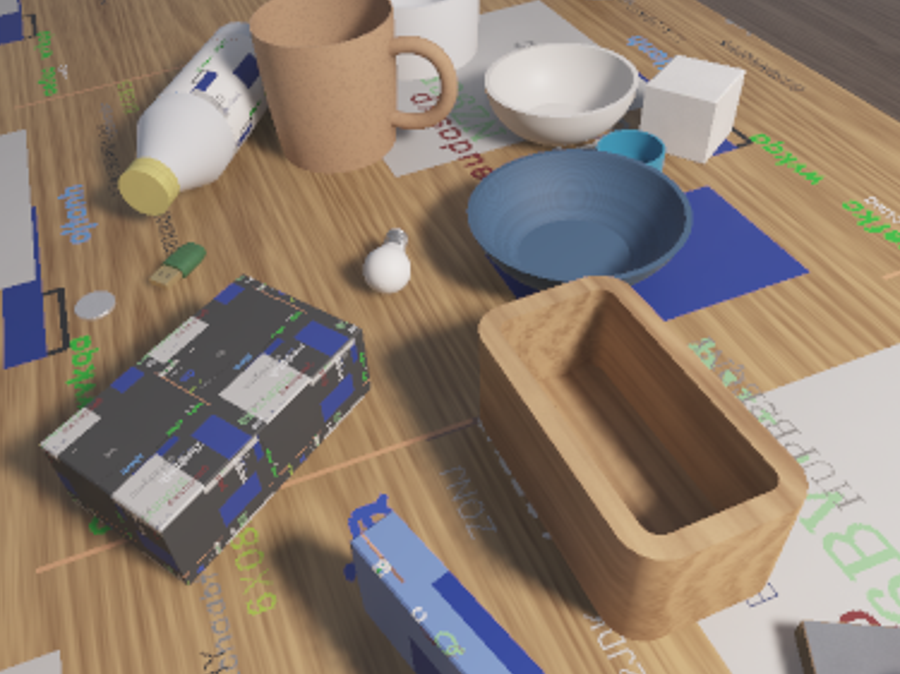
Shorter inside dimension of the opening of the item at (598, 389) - 4.9 cm
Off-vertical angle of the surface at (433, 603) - 90°
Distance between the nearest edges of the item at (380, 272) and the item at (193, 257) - 9.3 cm
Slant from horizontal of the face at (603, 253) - 0°
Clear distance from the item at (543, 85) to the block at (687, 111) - 0.6 cm
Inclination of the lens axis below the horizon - 46°
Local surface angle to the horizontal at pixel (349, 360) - 89°
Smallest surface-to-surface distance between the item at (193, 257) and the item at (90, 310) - 2.0 cm
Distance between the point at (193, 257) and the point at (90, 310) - 5.9 cm
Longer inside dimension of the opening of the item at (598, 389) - 10.3 cm
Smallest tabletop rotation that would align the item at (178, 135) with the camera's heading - 14°
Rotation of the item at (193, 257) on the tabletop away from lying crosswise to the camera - 63°
